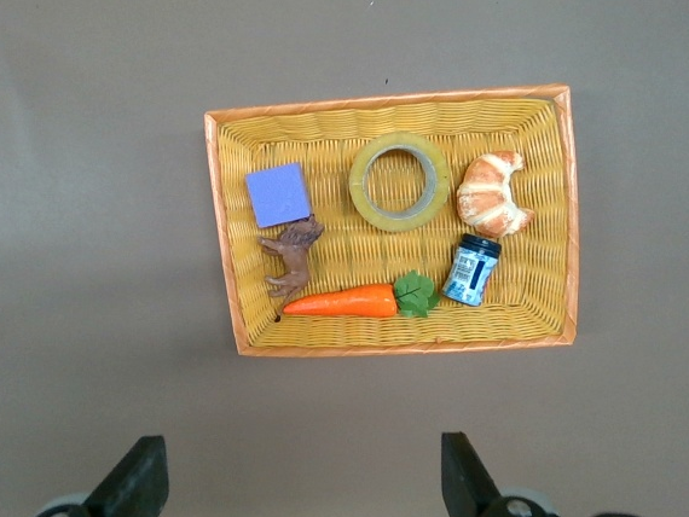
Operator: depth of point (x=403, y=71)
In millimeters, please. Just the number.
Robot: 560
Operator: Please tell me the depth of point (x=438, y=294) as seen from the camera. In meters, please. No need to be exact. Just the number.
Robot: 0.58
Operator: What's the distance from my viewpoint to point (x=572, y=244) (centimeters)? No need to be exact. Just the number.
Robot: 52
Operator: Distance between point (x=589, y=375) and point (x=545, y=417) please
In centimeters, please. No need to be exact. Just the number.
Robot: 8
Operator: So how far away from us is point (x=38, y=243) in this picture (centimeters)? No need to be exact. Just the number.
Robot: 60
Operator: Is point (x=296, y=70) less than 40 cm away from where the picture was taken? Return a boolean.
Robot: False
